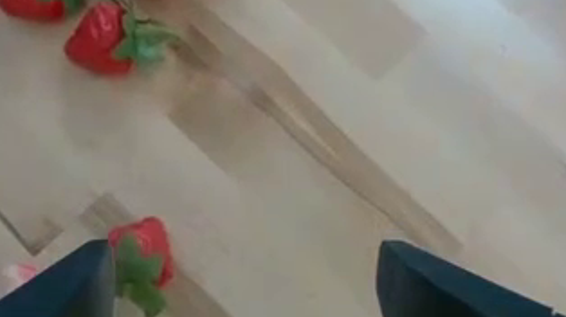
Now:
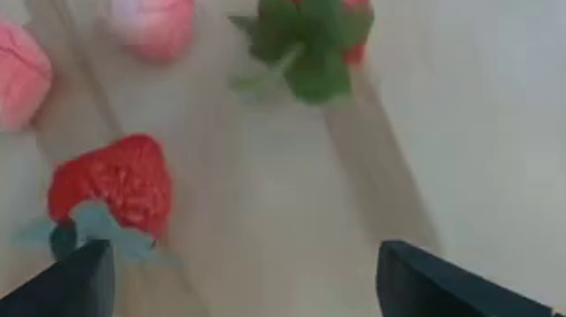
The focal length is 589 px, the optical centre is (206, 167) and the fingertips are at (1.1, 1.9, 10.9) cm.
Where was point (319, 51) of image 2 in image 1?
[142, 284]
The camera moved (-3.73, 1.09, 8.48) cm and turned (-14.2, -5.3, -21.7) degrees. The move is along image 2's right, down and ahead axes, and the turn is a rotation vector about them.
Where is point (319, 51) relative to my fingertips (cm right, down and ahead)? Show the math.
Match in image 1: (142, 284)
Lens distortion: small
With the camera's turn undone = (142, 284) rotated by (14.2, 5.3, 21.7) degrees = (185, 118)
Disparity in x = 185 − 319 = -134 px
Pixels from centre = 185 − 206 = -21 px
Depth = (focal length × move right − pixels from centre × move ahead) / disparity = (589 × (-3.73) − (-21) × 8.48) / (-134) = (-2196.97 − (-178.08)) / (-134) = -2018.89 / (-134) = 15.1 cm
Right of the camera = (x − centre x) × depth / focal length = (319 − 206) × 15.1 / 589 = 2.9 cm
Down from the camera = (y − centre y) × depth / focal length = (51 − 167) × 15.1 / 589 = -3.0 cm
From the fingertips = (right, down, depth) − fingertips = (2.9, -3.0, 15.1) − (1.1, 1.9, 10.9) = (1.8, -4.9, 4.2) cm
Between the fingers? no
